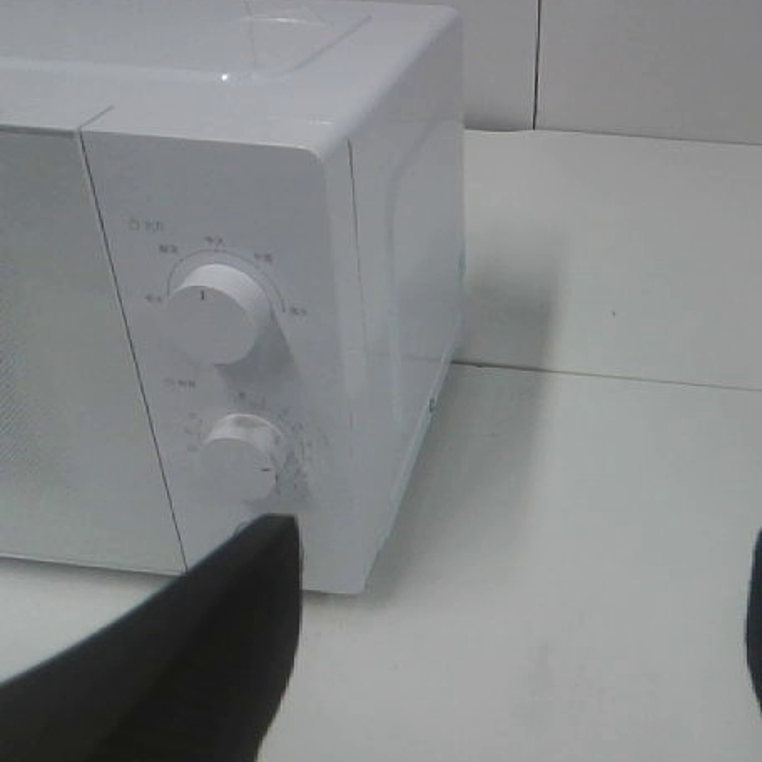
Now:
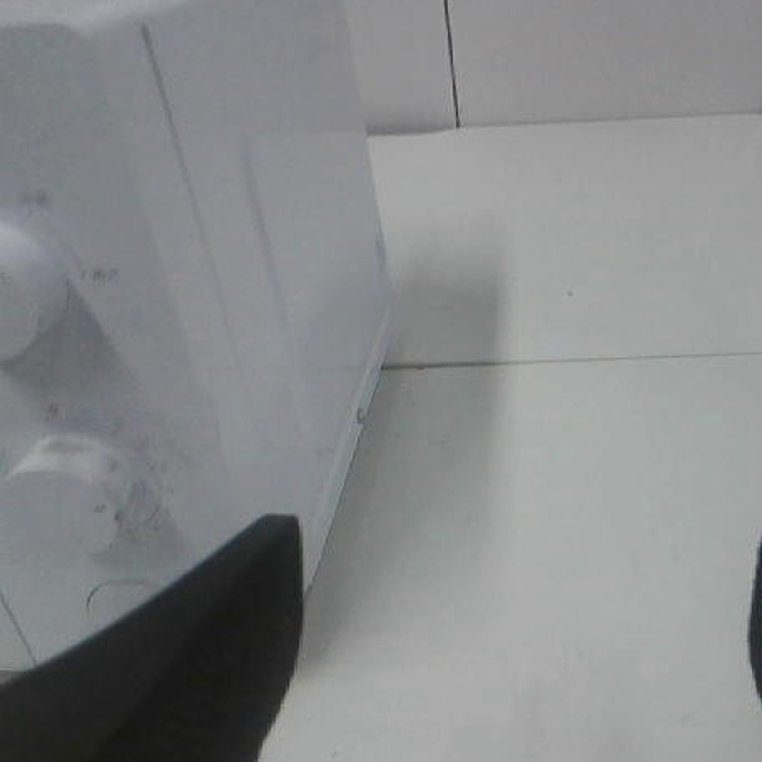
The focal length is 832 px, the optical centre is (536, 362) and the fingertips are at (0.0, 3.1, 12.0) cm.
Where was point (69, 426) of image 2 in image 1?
[251, 408]
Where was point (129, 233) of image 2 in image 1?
[319, 286]
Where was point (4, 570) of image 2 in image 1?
[180, 502]
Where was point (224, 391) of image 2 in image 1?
[356, 394]
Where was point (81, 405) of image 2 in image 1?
[262, 395]
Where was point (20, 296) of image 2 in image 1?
[248, 324]
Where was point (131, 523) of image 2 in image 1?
[280, 481]
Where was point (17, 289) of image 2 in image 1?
[247, 319]
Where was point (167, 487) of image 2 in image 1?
[308, 458]
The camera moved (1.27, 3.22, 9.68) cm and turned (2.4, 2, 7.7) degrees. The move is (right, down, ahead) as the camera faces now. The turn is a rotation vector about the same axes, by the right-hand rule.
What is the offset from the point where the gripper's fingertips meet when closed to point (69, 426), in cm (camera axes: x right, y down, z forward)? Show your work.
In image 1: (251, 408)
Lens distortion: small
Corrected for the turn = (251, 408) rotated by (-2.4, -2, -7.7) degrees = (228, 484)
Parallax in x = 228 - 69 = 159 px
Pixels from centre = 228 - 536 = -308 px
Depth = (focal length × move right - pixels from centre × move ahead) / parallax = (832 × 1.27 - (-308) × 9.68) / 159 = (1056.64 - (-2981.44)) / 159 = 4038.08 / 159 = 25.4 cm
Right of the camera ≈ -14.1 cm
Down from the camera ≈ 1.9 cm
Offset = (right, down, depth) - fingertips = (-14.1, 1.9, 25.4) - (0.0, 3.1, 12.0) = (-14.1, -1.2, 13.4) cm
Is that point where the fingertips would close? no
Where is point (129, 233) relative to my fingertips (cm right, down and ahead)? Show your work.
In image 1: (319, 286)
Lens distortion: small
Corrected for the turn = (319, 286) rotated by (-2.4, -2, -7.7) degrees = (282, 352)
Parallax in x = 282 - 129 = 153 px
Pixels from centre = 282 - 536 = -254 px
Depth = (focal length × move right - pixels from centre × move ahead) / parallax = (832 × 1.27 - (-254) × 9.68) / 153 = (1056.64 - (-2458.72)) / 153 = 3515.36 / 153 = 23.0 cm
Right of the camera ≈ -11.1 cm
Down from the camera ≈ -3.5 cm
Offset = (right, down, depth) - fingertips = (-11.1, -3.5, 23.0) - (0.0, 3.1, 12.0) = (-11.1, -6.6, 11.0) cm
Is that point where the fingertips would close? no
